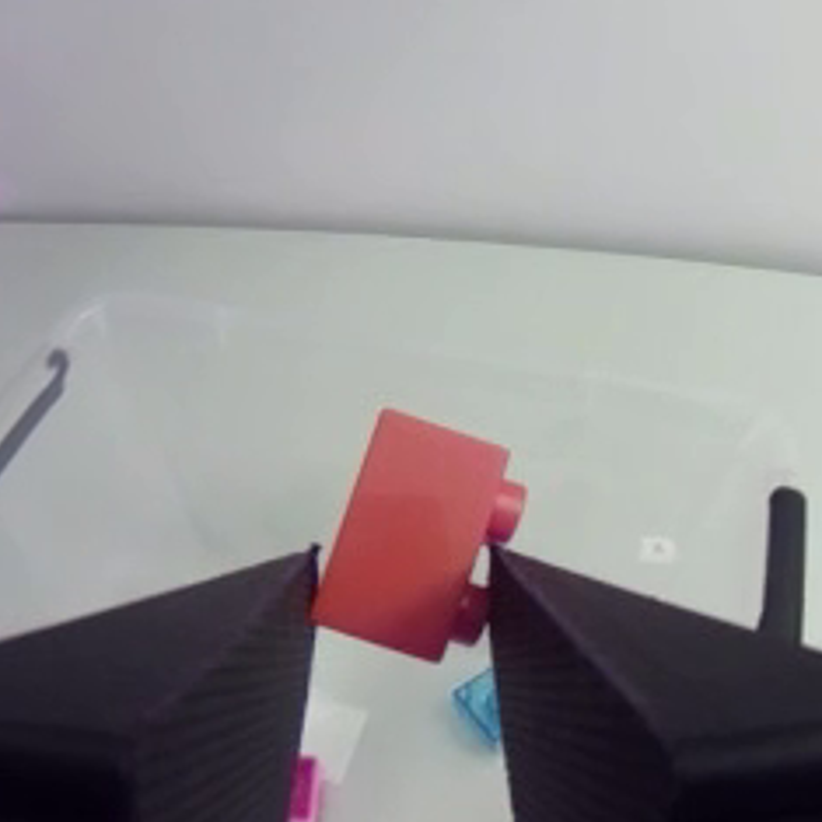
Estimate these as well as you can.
Question: The red duplo brick located at 414,522 — how wide is it in reality?
(1) 44 millimetres
(2) 20 millimetres
Answer: 2

Question: Sanity check: how long is the red duplo brick located at 414,522 really?
(1) 97 millimetres
(2) 33 millimetres
(3) 57 millimetres
Answer: 2

Question: From this vantage point, how far off is the red duplo brick located at 414,522?
(1) 111 millimetres
(2) 200 millimetres
Answer: 1

